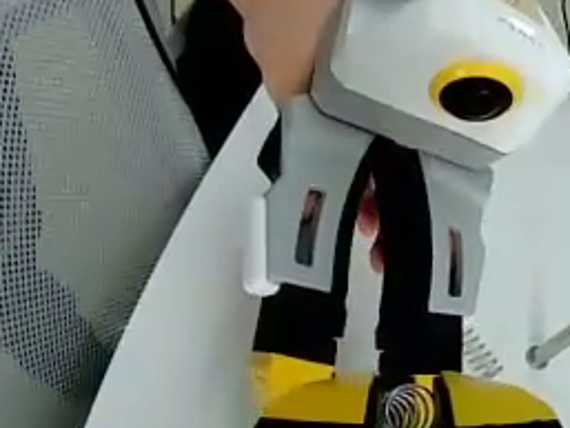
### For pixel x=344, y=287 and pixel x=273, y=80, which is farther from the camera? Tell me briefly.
Probably pixel x=273, y=80.

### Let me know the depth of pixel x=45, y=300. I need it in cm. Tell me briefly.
I'd say 23.3 centimetres.

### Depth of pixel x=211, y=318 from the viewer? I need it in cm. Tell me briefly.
It's about 27.0 centimetres away.

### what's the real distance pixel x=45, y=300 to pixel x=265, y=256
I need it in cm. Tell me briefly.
Best guess: 15.6 centimetres.

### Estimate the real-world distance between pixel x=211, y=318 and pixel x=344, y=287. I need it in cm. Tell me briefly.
13.5 centimetres

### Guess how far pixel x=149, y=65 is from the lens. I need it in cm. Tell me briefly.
Its depth is about 28.3 centimetres.

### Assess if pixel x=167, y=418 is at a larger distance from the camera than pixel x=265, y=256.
yes

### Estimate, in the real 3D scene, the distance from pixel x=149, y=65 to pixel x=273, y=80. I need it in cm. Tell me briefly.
~12.8 centimetres

